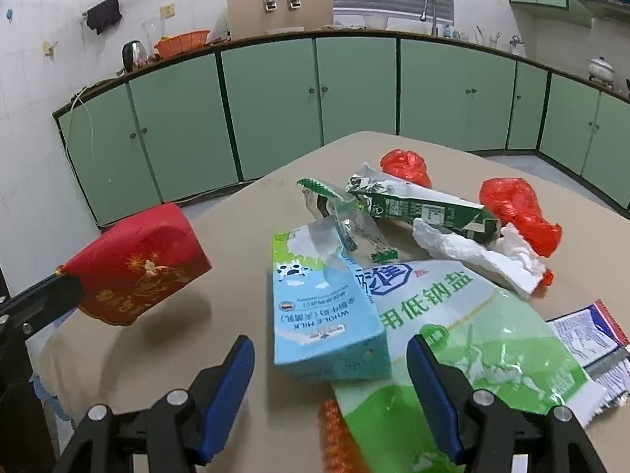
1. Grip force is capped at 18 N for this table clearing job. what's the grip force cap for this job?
18 N
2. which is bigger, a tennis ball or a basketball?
A basketball is bigger than a tennis ball.
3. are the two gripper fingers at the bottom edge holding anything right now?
Nothing visibly gripped; the fingers are open.
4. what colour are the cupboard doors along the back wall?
The cupboard doors are pale green.
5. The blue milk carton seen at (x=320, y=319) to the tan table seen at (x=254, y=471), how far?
8.8 cm
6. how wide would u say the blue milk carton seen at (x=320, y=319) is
5.1 cm
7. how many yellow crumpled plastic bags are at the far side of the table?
They're red, not yellow; two are visible.
